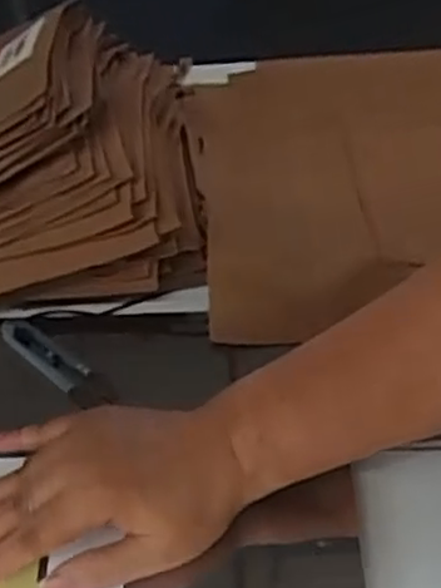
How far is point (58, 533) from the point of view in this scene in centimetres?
39.7

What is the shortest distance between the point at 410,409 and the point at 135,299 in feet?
0.727

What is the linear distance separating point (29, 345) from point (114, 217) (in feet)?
0.316

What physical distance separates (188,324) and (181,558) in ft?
0.600

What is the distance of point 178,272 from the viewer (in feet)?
1.895

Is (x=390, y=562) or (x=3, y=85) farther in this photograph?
(x=3, y=85)

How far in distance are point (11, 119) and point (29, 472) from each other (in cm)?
22.9

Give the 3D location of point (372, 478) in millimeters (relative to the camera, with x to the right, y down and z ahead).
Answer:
(87, 105, 477)

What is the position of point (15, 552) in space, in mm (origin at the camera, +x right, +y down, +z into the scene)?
(-104, 130, 406)

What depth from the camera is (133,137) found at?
55.0cm

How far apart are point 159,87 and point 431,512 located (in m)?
0.351

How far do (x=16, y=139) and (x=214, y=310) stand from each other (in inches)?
6.42

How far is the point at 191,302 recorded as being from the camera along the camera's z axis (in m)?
0.582

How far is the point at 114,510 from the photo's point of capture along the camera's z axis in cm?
39.9

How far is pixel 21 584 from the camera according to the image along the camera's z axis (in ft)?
1.328

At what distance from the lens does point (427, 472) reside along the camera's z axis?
1.581 ft

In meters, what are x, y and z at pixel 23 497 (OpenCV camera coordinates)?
(-0.102, 0.105, 0.418)

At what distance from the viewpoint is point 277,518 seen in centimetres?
45.5

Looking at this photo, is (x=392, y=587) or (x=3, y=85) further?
(x=3, y=85)

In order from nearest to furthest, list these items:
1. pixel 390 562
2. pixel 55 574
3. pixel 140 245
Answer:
1. pixel 55 574
2. pixel 390 562
3. pixel 140 245

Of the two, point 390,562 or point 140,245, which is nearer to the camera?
point 390,562

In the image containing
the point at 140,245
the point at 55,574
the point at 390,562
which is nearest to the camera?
the point at 55,574

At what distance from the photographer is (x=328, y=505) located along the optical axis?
469 millimetres
